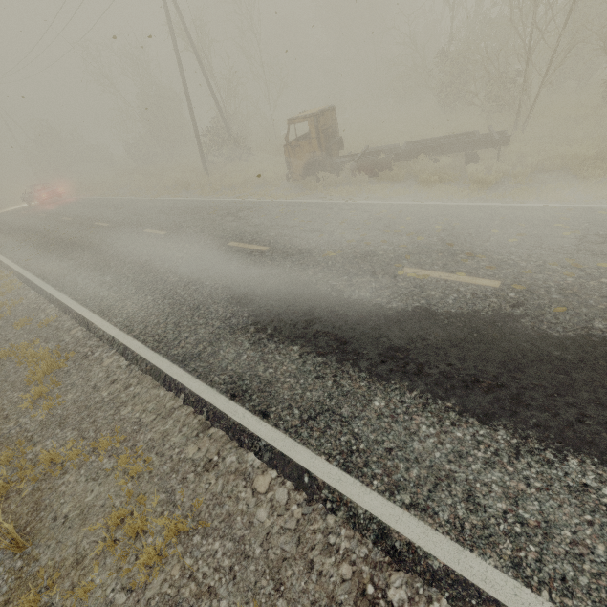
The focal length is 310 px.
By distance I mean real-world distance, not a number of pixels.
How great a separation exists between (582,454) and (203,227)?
1021 cm

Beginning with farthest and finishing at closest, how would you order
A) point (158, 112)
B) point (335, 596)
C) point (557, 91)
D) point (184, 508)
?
point (158, 112), point (557, 91), point (184, 508), point (335, 596)

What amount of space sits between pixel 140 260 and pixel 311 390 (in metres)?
7.37

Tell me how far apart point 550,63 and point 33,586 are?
1741cm

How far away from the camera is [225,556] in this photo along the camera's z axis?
2782 millimetres

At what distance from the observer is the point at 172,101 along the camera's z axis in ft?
93.9

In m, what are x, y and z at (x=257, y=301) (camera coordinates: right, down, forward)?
(-0.86, -0.04, 5.73)

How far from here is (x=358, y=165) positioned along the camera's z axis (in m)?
11.4

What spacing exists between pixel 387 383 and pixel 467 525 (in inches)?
58.6

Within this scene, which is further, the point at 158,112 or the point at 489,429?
the point at 158,112

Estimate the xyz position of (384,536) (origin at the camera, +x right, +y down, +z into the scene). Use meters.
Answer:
(0.68, 1.96, 2.57)

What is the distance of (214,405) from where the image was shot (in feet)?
13.3

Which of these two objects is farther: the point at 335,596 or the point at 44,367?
the point at 44,367

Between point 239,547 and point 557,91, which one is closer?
point 239,547

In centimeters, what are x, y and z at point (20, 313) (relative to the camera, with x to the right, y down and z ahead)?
(-766, 25, 830)

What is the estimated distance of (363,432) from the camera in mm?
3260

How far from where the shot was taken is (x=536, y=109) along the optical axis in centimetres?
1430

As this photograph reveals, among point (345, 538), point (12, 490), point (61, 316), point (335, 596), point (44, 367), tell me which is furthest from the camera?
point (61, 316)

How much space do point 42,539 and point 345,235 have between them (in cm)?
689

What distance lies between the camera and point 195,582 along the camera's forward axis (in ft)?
8.77

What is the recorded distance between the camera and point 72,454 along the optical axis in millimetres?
4014

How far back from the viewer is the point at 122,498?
11.3ft
